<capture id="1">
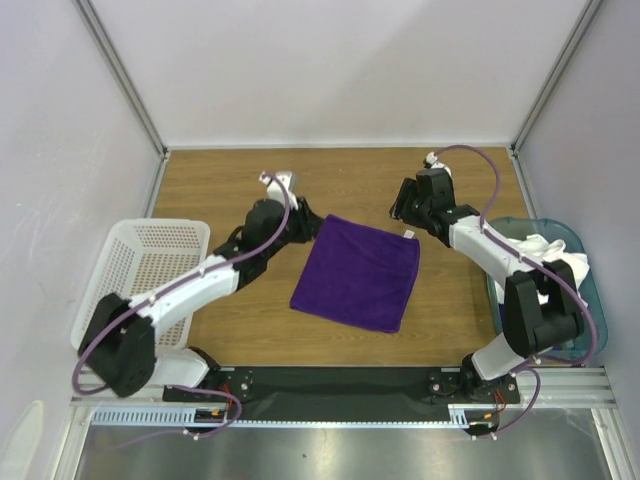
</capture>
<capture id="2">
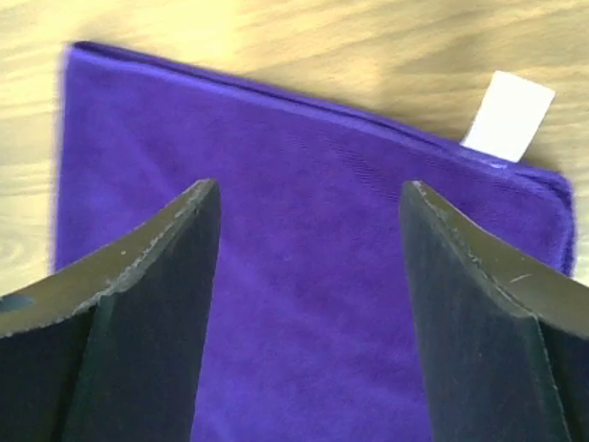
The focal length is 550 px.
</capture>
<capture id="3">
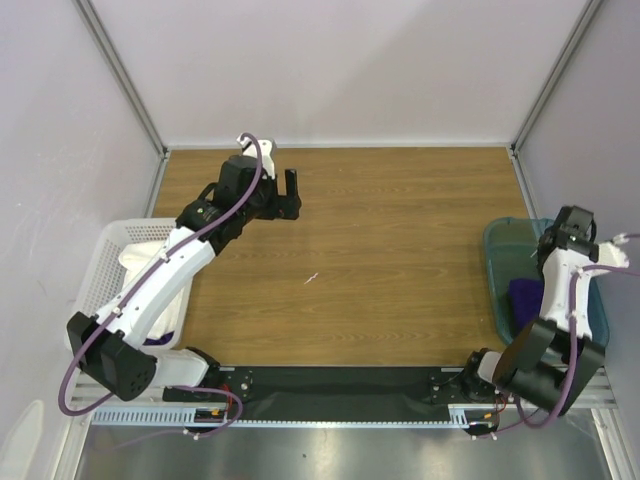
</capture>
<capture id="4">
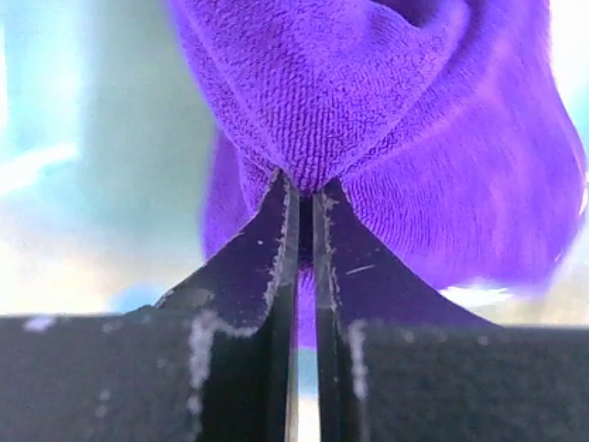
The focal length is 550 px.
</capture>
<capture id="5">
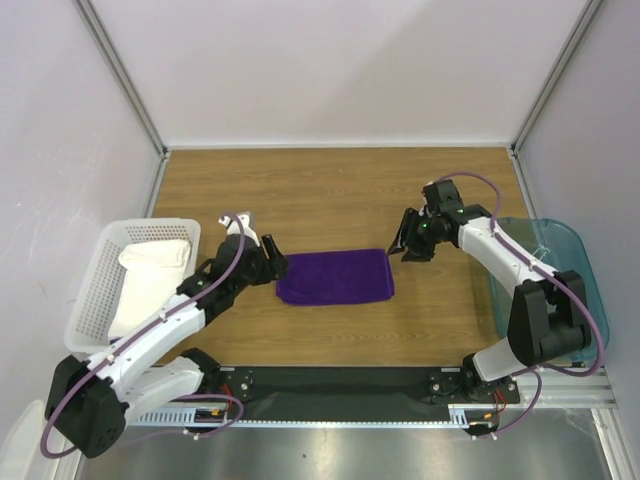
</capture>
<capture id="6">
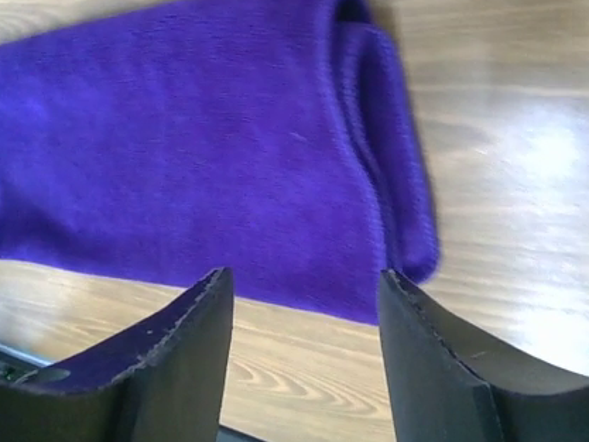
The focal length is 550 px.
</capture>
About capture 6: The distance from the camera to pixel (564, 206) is 21 centimeters.
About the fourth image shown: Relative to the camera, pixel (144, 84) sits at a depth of 25 centimeters.
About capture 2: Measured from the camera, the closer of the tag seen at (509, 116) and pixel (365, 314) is the tag seen at (509, 116).
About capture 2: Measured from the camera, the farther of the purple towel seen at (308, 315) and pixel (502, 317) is the purple towel seen at (308, 315).
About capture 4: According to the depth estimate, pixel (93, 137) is 26 centimeters from the camera.
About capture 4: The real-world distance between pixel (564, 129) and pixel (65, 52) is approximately 22 centimeters.
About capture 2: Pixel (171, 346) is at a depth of 10 centimeters.
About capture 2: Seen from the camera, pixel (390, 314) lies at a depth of 27 centimeters.
